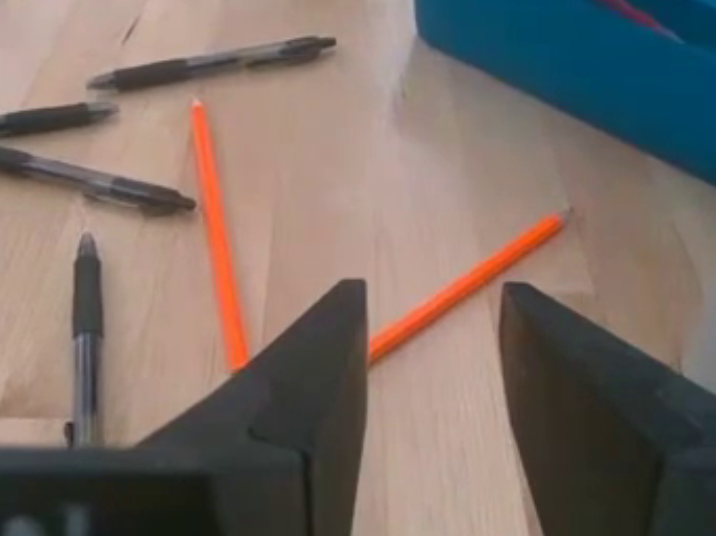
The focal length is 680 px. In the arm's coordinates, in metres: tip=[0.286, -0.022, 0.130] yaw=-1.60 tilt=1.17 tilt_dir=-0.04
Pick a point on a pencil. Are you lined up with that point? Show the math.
Pencil: pixel (474, 280)
Where the gripper would land if lowered straight down: below the image
Offset right in the image ≈ 0.038 m
Offset up in the image ≈ 0.125 m
Image right, in the arm's axes = (cos(yaw), sin(yaw)) = (cos(-1.60), sin(-1.60)) = (-0.029, -1.000)
Image up, in the arm's axes = (-sin(yaw), cos(yaw)) = (1.000, -0.029)
Move = offset right · image right + offset up · image up = 0.038 · (-0.029, -1.000) + 0.125 · (1.000, -0.029) = (0.124, -0.042) m
Target = tip + move = (0.286, -0.022) + (0.124, -0.042) = (0.410, -0.064) m
Distance to move = √(0.124² + (-0.042)²) = 0.131 m
Lined up (within 0.02 m)? 0.131 ≥ 0.02, so no
